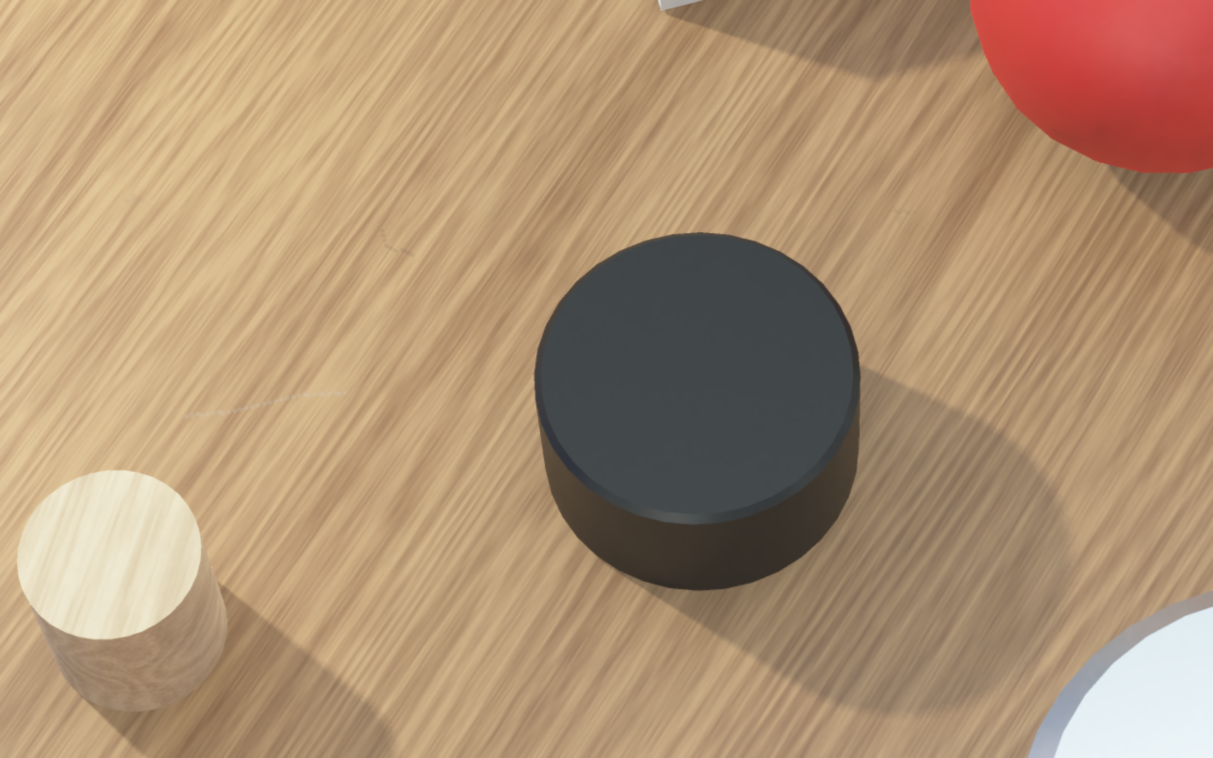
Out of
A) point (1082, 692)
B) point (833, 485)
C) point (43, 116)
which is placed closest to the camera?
point (1082, 692)

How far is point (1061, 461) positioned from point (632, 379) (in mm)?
74

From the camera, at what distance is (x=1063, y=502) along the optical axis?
2.059ft

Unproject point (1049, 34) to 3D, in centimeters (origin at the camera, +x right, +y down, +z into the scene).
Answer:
(7.0, -5.5, 61.5)

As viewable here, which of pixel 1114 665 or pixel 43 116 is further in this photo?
pixel 43 116

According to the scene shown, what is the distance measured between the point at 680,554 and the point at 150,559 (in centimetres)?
8.3

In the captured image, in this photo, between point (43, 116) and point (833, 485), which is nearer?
point (833, 485)

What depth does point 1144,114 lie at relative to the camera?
615 millimetres

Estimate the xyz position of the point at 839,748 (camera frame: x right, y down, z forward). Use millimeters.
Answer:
(37, 58, 610)

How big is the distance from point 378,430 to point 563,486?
0.132 feet

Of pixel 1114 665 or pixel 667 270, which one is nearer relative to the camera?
pixel 1114 665

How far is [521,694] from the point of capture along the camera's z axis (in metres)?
0.62

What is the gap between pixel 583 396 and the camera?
60.9 cm

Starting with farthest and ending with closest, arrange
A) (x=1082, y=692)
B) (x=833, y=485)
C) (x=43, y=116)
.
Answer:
1. (x=43, y=116)
2. (x=833, y=485)
3. (x=1082, y=692)

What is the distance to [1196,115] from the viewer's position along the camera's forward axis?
61.5 cm

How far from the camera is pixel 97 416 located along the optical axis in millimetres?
643

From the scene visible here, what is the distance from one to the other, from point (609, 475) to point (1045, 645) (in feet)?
0.25

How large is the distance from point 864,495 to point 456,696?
0.244 ft

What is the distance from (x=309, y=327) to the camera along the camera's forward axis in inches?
25.53

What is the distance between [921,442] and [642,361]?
53 millimetres

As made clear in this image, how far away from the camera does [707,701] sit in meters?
0.61

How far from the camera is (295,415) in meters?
0.64

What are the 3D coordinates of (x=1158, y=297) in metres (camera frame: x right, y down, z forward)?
(0.092, -0.013, 0.643)
